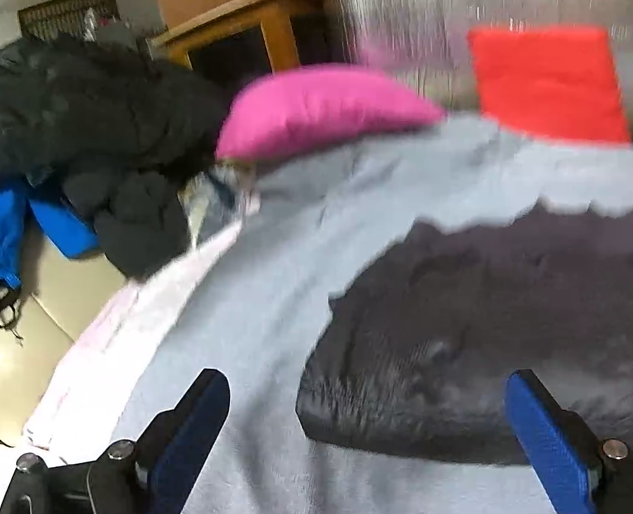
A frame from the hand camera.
[request] Range to the spot at (x=531, y=254)?
[reply] Roughly 0.331 m from the viewpoint.
[request] Estimate the distance between the camera and the spot at (x=203, y=348).
[reply] It's 0.431 m away.
[request] If I'm looking through this camera, how far away is the spot at (x=266, y=83)?
[reply] Roughly 0.638 m.
[request] What is the distance between the camera and the spot at (x=420, y=199)?
[reply] Approximately 0.577 m.
[request] Say whether the spot at (x=275, y=24) sits closer to the lens than the spot at (x=272, y=252) does. (Y/N)
[reply] N
